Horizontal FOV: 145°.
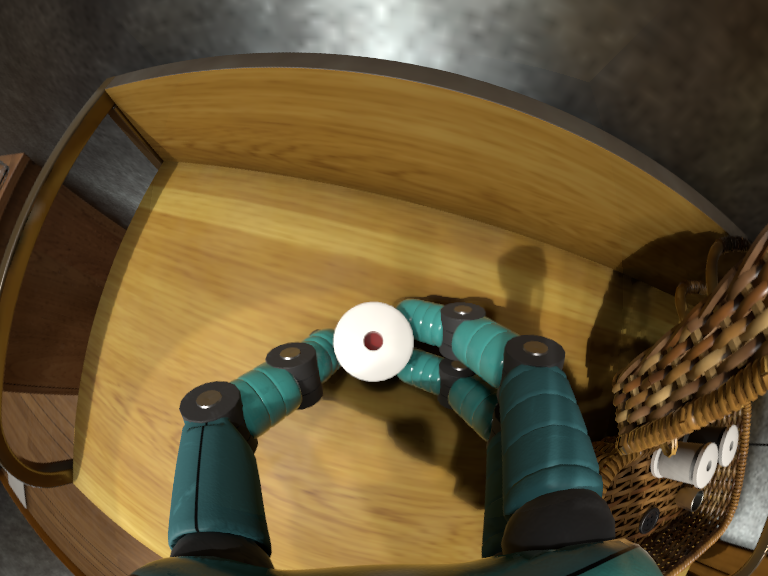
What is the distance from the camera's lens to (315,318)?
14.9 cm

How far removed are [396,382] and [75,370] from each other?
78.8 centimetres

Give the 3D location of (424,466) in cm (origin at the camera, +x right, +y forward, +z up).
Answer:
(2.0, 13.0, -8.7)

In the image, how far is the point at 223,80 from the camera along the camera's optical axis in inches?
3.89

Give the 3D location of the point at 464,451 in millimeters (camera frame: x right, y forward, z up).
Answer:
(40, 132, -81)

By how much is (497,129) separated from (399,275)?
0.280ft

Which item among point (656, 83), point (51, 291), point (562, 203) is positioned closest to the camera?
point (656, 83)

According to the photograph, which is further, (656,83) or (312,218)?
(312,218)

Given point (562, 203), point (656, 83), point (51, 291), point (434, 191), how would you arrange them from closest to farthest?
1. point (656, 83)
2. point (562, 203)
3. point (434, 191)
4. point (51, 291)

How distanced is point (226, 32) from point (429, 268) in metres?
0.16

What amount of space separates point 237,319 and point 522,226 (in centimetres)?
16.2

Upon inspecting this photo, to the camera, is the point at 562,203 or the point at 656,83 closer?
the point at 656,83

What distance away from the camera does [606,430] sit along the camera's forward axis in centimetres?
13.3

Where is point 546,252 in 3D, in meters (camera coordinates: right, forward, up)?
(0.096, 0.161, 0.021)

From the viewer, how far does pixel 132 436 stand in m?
0.12

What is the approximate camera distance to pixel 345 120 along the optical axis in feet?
0.38

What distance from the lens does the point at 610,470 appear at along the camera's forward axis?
0.09 meters

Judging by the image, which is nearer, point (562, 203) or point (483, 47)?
point (483, 47)

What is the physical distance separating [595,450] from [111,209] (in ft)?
2.58

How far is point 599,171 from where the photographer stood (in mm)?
96

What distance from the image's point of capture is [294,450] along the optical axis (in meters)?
0.13

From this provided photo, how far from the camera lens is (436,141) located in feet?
0.38

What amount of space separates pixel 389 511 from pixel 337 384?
0.07m
